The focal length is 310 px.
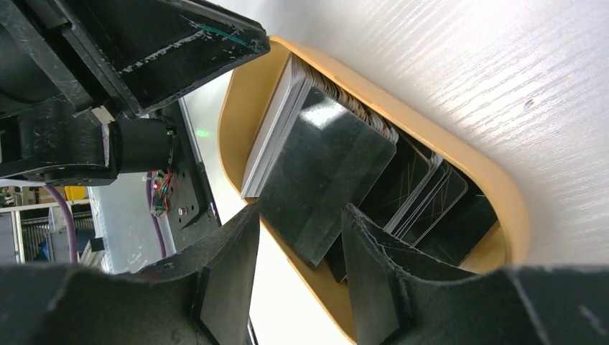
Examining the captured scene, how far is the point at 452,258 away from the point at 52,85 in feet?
0.707

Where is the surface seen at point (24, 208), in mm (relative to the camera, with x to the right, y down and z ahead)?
(-2517, 317, 2778)

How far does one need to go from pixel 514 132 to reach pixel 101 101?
0.643ft

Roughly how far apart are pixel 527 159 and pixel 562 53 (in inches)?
1.68

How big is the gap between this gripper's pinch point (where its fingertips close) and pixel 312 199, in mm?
16

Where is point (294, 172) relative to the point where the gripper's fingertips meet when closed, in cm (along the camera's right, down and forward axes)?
(-0.3, -1.7, 1.9)

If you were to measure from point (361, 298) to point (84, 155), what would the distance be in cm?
28.8

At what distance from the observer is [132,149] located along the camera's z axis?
0.326m

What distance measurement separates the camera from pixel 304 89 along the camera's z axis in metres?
0.157

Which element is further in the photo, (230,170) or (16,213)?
(16,213)

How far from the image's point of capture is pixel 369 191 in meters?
0.152

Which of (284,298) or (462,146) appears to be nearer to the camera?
(462,146)

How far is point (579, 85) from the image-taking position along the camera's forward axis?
0.118 m

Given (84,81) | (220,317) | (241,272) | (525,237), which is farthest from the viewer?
(84,81)

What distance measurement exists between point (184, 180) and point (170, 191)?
46 millimetres

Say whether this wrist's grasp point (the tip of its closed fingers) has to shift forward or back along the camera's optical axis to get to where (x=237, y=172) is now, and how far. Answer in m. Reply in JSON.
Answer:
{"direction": "forward", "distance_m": 0.072}

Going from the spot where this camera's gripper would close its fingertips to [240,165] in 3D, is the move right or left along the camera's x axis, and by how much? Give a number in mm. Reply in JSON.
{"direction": "left", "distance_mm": 43}

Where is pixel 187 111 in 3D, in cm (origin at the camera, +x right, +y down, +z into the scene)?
(-13.3, -7.2, 35.6)

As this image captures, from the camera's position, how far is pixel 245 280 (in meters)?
0.106

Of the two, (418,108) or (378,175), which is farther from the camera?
(418,108)

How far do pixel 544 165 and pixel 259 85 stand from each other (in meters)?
0.157

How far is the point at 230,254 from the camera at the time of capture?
8.7cm

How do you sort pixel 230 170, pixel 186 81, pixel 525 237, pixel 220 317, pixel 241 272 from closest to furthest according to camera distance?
pixel 220 317 → pixel 241 272 → pixel 525 237 → pixel 186 81 → pixel 230 170

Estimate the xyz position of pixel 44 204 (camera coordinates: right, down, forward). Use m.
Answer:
(-2.435, 0.291, 2.903)

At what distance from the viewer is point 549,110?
0.125 meters

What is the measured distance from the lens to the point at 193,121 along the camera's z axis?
34.8 centimetres

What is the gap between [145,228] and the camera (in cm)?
47.7
